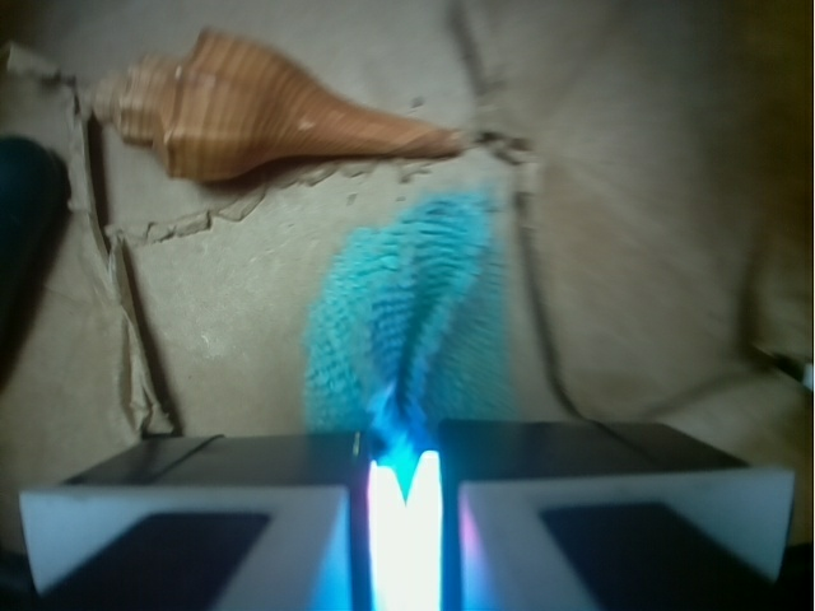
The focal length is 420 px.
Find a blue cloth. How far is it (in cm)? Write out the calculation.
Position in the image: (405, 337)
Opposite edges: (307, 351), (505, 335)
Span in the image = √((505 − 307)² + (351 − 335)²) = 199 px
Physical span ≈ 4.9 cm
Depth = focal length × physical span ÷ span in the image = 420 × 4.9 ÷ 199 = 10.3 cm
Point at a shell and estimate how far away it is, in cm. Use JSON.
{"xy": [227, 108], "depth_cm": 8.2}
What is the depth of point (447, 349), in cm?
9.5
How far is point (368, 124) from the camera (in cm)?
9.8
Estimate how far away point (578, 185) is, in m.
0.105
